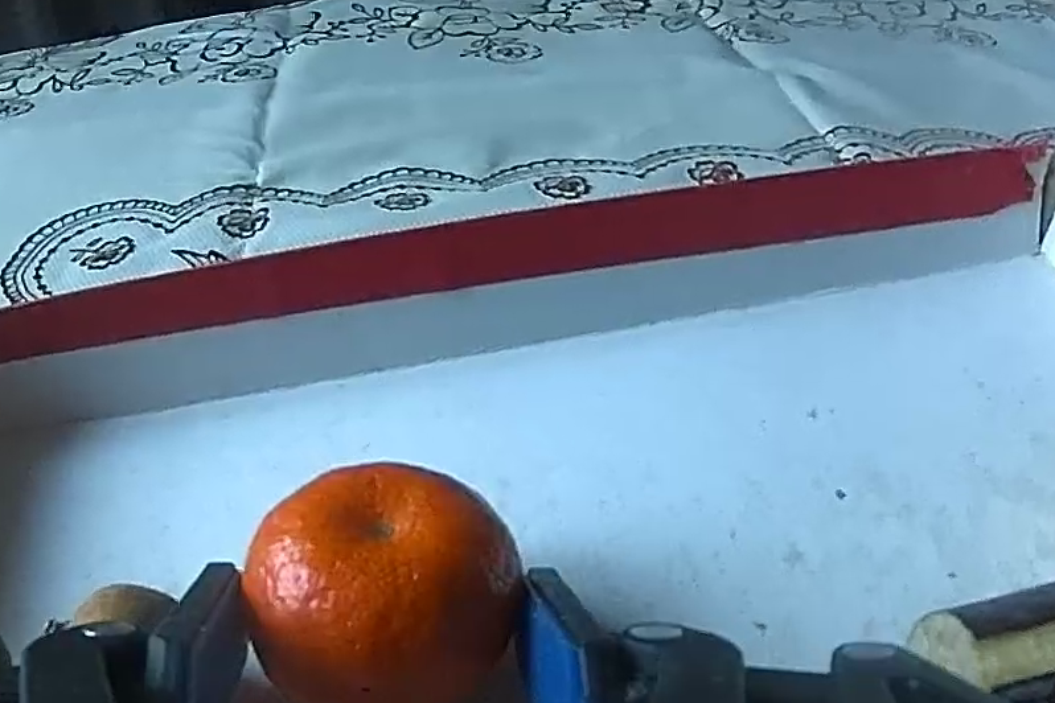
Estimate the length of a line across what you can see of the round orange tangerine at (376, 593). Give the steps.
Physical span ≈ 4.0 cm
Opposite edges: (243, 593), (525, 593)
Span in pixels = 525 − 243 = 282 px
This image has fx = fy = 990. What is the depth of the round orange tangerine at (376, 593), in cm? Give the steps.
Distance = focal length × physical span / span in pixels = 990 × 4.0 / 282 = 14.0 cm
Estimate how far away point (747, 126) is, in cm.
33.7
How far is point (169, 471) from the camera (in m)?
0.215
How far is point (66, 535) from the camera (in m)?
0.202
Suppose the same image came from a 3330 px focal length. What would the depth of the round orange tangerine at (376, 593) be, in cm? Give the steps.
Distance = focal length × physical span / span in pixels = 3330 × 4.0 / 282 = 47.2 cm
